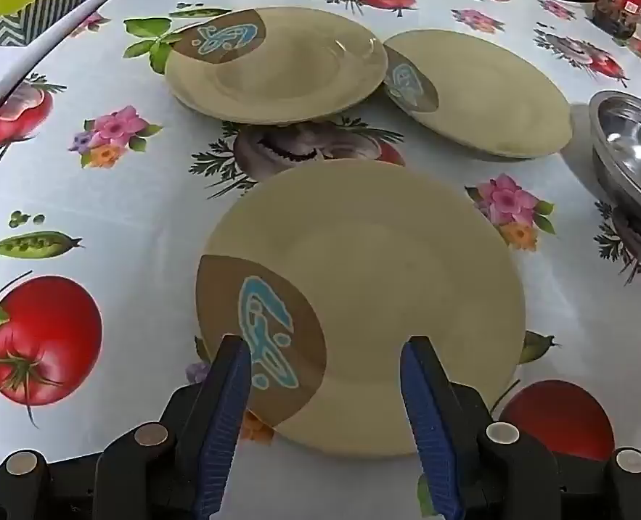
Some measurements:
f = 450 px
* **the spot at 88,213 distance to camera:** 9 inches
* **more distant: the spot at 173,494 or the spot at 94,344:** The spot at 94,344
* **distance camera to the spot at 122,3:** 14 inches
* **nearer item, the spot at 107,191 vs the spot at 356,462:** The spot at 356,462
